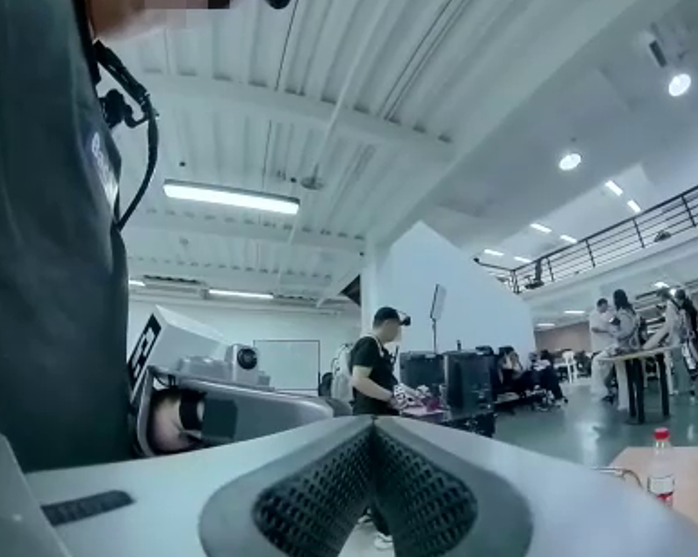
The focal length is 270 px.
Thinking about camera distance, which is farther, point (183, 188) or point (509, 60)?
point (183, 188)

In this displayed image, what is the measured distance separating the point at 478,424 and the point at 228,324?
443.8cm

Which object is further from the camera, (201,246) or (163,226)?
(201,246)

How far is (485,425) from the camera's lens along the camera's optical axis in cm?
144.5

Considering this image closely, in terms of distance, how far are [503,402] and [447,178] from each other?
3.709 metres

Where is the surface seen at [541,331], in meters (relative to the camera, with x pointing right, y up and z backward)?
(4.538, -1.244, -5.450)

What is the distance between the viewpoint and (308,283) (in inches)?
192.54

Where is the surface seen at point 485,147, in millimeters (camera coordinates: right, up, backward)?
(966, 968, -1734)

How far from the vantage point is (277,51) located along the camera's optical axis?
4.472ft

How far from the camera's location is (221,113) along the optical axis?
1782mm

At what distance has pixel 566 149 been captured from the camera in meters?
4.395

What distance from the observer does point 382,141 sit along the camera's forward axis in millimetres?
1894

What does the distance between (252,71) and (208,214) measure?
1.969 m

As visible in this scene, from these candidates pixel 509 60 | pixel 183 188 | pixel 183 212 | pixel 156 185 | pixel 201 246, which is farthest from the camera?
pixel 201 246

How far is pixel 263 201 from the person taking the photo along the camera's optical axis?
227.6cm

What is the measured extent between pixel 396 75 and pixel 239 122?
3.859ft

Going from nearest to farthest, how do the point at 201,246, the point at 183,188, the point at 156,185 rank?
the point at 183,188 → the point at 156,185 → the point at 201,246

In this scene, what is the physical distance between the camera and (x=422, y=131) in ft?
6.370

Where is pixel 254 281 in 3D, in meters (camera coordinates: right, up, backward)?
(-1.661, -0.040, -4.717)

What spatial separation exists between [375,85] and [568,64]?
1.180 m

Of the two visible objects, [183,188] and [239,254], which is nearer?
[183,188]

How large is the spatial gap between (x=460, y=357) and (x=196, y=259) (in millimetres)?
4408

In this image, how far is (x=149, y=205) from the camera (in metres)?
2.821
